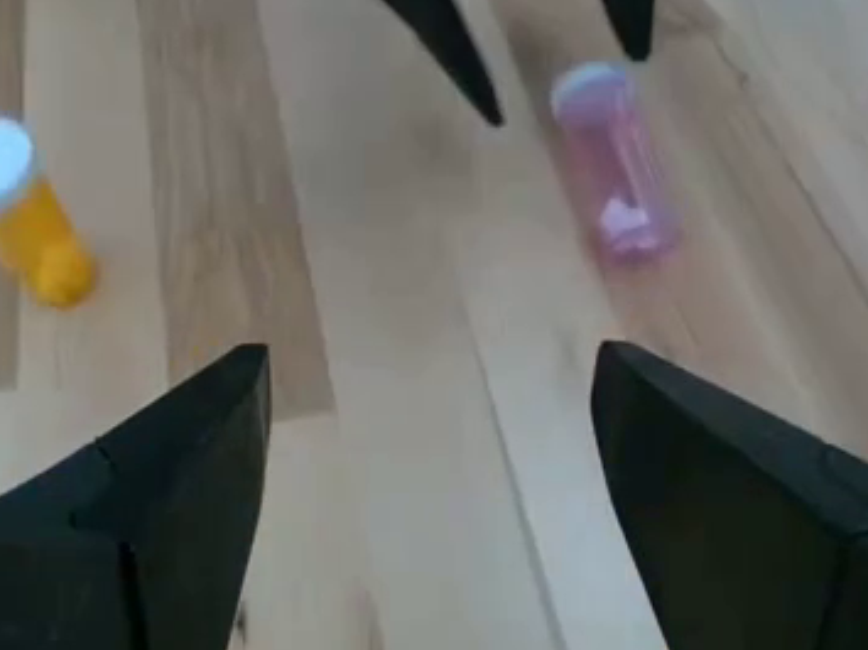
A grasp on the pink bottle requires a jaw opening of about 0.028 metres.
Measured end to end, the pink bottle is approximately 0.064 metres.
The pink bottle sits 0.255 metres from the camera.
